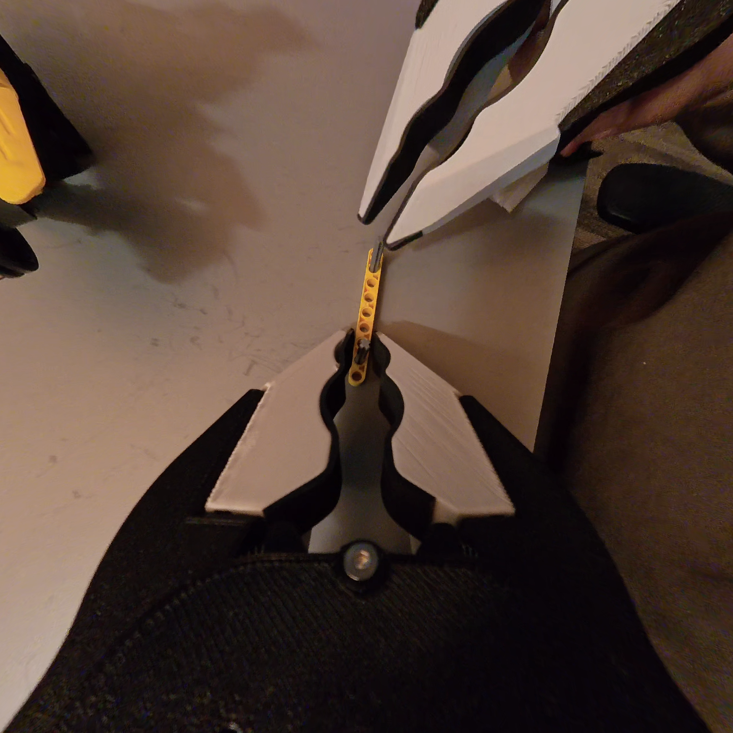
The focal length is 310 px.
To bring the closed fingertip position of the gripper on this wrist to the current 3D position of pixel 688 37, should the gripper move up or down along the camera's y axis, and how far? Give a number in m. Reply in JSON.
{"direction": "up", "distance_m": 0.073}

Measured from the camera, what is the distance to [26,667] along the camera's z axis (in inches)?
4.40

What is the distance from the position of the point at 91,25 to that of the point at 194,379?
0.729 feet

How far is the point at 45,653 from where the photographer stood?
113 millimetres

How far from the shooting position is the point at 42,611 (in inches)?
4.56

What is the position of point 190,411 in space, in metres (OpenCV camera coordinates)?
(-0.079, 0.020, 0.138)

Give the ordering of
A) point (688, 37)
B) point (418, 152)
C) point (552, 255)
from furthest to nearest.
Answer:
point (552, 255) > point (418, 152) > point (688, 37)

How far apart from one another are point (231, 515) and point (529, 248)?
19.5cm

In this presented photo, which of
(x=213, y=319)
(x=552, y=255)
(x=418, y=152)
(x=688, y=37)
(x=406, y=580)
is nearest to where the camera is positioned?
(x=406, y=580)

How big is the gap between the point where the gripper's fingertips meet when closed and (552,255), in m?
0.122

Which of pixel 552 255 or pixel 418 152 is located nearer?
pixel 418 152

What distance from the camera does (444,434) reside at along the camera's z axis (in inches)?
3.24

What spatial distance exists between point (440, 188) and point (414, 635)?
127mm

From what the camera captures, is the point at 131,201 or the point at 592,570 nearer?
the point at 592,570

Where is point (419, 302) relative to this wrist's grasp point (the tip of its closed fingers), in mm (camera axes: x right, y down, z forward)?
(28, -20, 11)

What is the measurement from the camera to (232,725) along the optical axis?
0.037 meters

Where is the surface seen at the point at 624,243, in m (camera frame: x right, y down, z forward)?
(0.178, -0.084, 0.212)

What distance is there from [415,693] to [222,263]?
16.9 cm

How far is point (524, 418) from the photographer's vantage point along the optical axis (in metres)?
0.154

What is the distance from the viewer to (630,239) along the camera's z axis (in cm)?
21.7

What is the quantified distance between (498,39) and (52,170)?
0.205 m

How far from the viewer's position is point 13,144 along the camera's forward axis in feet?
0.273

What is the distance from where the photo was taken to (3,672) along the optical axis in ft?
0.363

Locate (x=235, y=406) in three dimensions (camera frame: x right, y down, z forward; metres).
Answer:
(-0.039, 0.012, 0.091)

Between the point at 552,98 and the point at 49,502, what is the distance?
0.765ft

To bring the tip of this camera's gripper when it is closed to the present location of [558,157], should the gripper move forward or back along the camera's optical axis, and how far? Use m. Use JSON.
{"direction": "forward", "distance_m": 0.043}

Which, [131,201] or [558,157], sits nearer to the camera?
[131,201]
